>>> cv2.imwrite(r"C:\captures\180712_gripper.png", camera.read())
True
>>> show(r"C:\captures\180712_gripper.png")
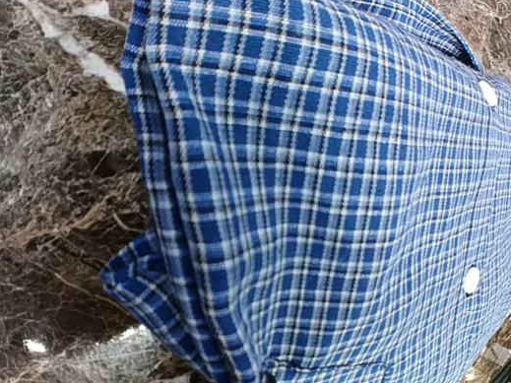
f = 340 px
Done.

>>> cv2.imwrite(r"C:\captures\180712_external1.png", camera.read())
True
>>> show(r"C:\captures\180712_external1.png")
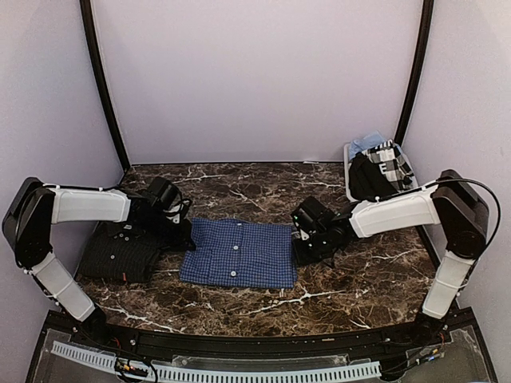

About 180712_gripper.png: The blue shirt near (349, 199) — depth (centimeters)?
8.2 cm

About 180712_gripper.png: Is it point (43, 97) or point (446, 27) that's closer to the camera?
Point (43, 97)

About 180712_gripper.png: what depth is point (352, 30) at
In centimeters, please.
7.1 cm

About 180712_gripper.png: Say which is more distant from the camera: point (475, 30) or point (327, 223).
Point (475, 30)

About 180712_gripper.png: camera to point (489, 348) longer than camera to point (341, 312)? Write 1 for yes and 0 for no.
1

